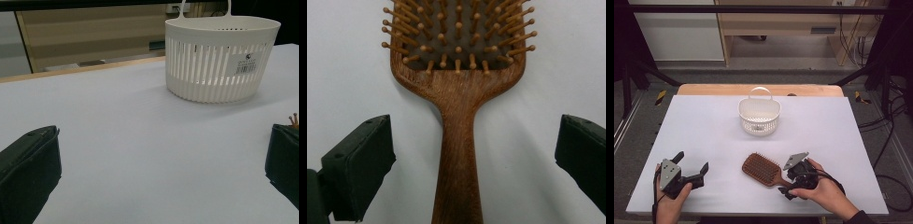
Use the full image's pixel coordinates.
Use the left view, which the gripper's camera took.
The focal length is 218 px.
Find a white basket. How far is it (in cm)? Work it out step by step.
Position in the image: (220, 60)
Endpoints: (165, 51), (270, 51)
Size in pixels = 270 - 165 = 105 px
Physical size ≈ 14.2 cm
Depth = focal length × physical size / size in pixels = 218 × 14.2 / 105 = 29.5 cm
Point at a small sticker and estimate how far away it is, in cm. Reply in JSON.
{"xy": [246, 65], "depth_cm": 28.4}
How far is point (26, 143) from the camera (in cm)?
7.3
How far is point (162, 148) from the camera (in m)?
0.23
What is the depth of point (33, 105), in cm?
31.7
